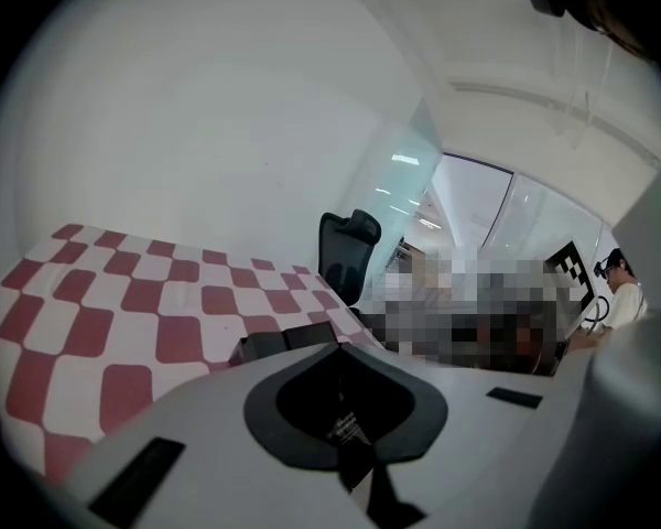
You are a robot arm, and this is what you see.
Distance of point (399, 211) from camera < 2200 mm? yes
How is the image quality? Slightly soft, with fisheye distortion, dark corners and a pixelated patch.
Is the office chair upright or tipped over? The chair is standing upright, though the tilted view makes it lean a little.
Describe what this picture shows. A wide-angle view of a white room shows a table with a red and white checkered cloth, a black mesh chair, part of a grey device in front, and a person wearing a headset at the right.
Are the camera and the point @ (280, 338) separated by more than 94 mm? yes
